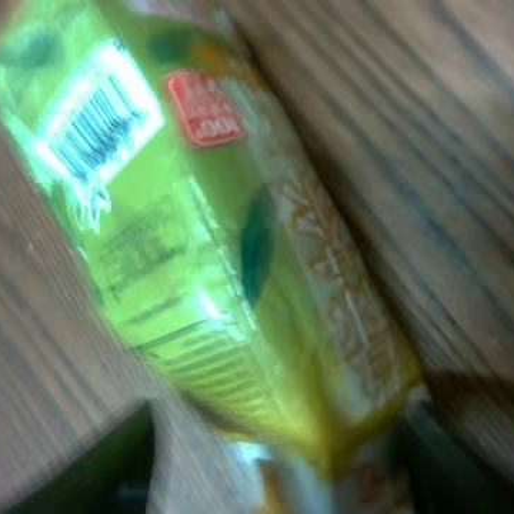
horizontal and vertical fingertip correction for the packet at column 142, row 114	0.02 meters left, then 0.06 meters up
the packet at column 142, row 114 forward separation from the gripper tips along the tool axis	0.01 meters
